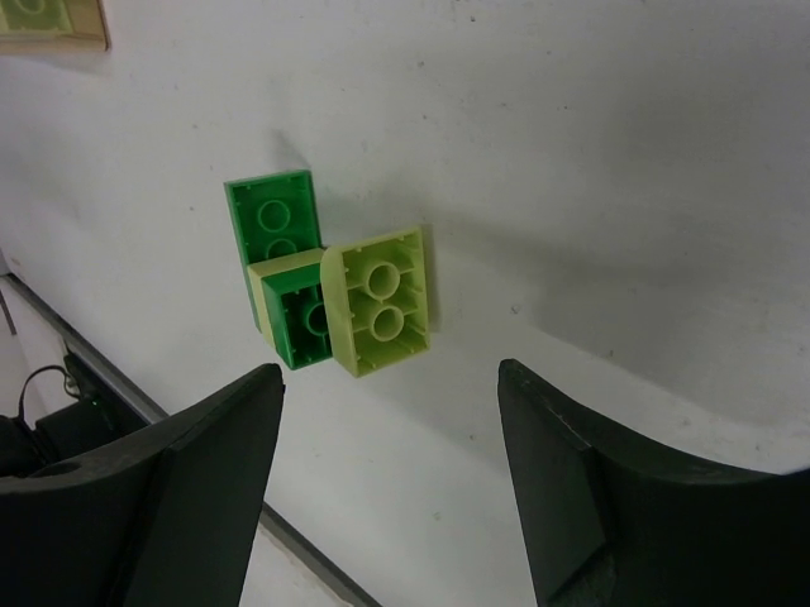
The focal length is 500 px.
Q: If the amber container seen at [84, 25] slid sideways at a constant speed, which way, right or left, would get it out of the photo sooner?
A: left
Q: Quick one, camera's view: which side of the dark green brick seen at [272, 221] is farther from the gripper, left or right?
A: left
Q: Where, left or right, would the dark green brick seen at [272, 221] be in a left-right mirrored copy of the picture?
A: right
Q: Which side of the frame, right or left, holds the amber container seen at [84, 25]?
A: left
